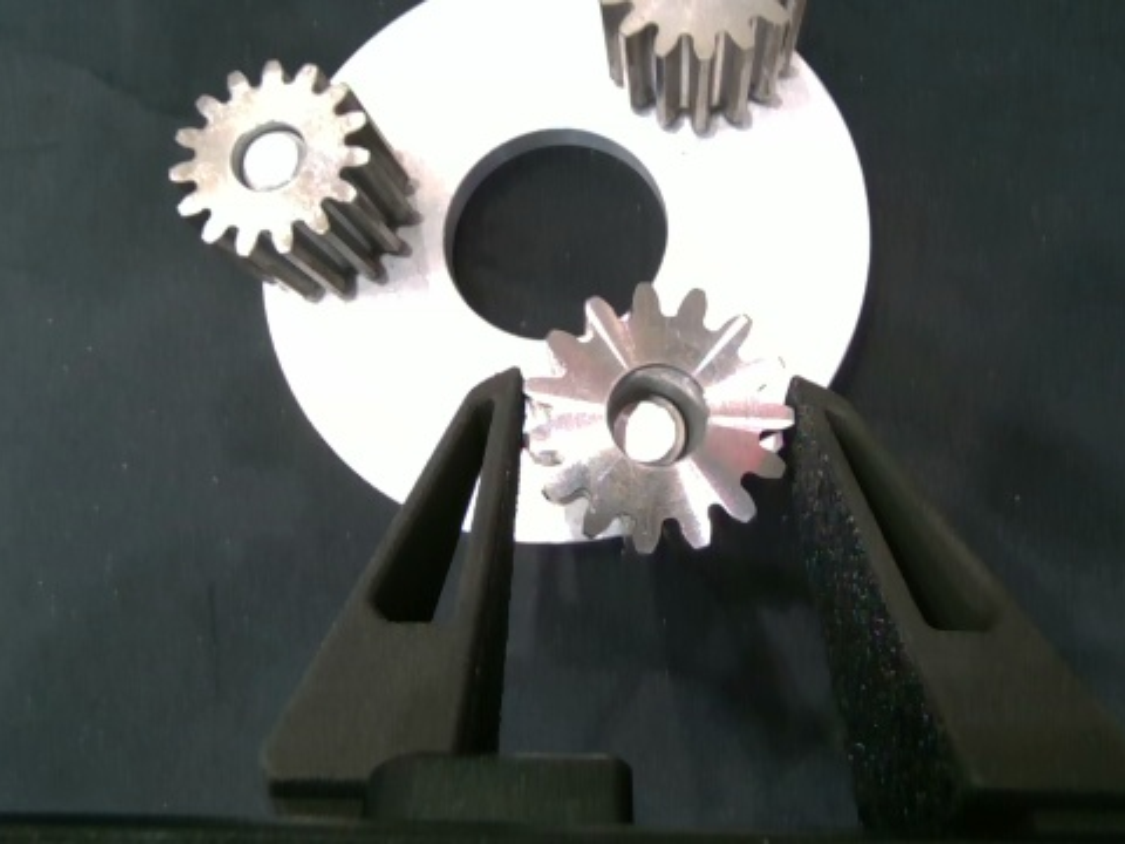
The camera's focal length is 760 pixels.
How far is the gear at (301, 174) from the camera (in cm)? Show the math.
Actual size ≈ 3.9 cm
Edge pixels: (244, 263), (353, 96)
Apparent size = √((353 − 244)² + (263 − 96)²) = 199 px
Depth = focal length × actual size ÷ apparent size = 760 × 3.9 ÷ 199 = 14.9 cm
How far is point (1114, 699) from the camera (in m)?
0.155
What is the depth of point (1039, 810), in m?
0.064
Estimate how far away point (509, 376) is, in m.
0.115
